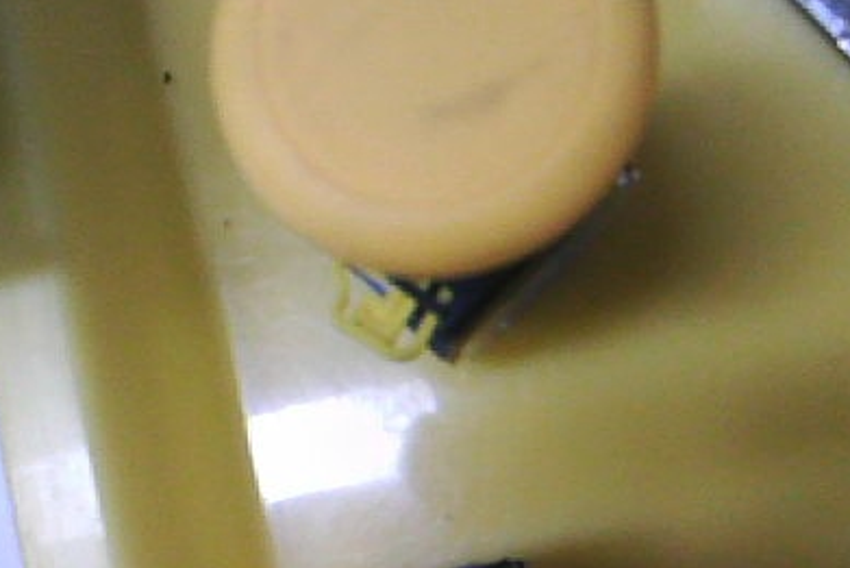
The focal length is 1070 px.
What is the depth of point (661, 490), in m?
0.161
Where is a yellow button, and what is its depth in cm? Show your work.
Position in the image: (433, 72)
Opposite edges: (216, 92), (653, 92)
Size in the image = 653 − 216 = 437 px
Actual size ≈ 3.7 cm
Depth = focal length × actual size / size in the image = 1070 × 3.7 / 437 = 9.1 cm
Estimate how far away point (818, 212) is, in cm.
16.1
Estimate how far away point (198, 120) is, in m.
0.172
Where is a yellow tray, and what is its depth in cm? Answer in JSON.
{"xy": [820, 397], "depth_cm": 15.9}
